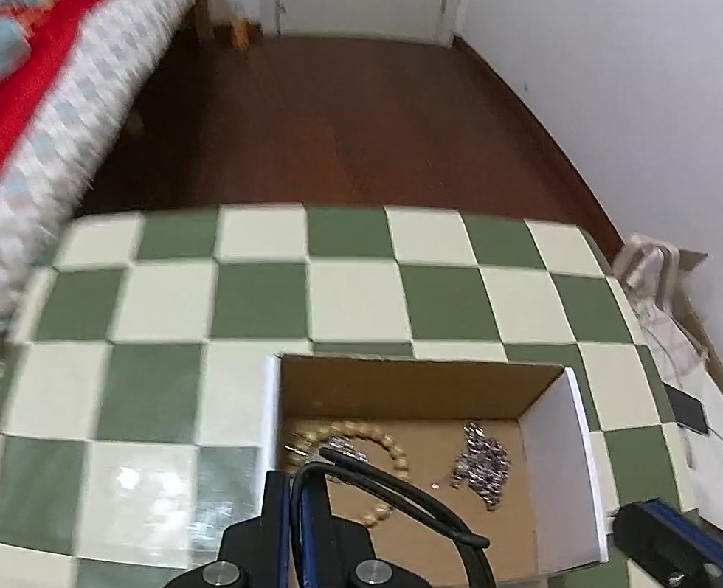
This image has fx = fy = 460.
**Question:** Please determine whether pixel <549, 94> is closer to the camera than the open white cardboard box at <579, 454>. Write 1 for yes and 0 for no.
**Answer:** 0

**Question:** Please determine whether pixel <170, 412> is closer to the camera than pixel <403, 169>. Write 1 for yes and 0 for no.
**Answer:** 1

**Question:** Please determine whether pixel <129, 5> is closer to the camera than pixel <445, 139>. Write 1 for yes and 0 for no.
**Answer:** 1

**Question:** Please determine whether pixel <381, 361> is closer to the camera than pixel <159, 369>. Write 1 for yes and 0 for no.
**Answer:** 1

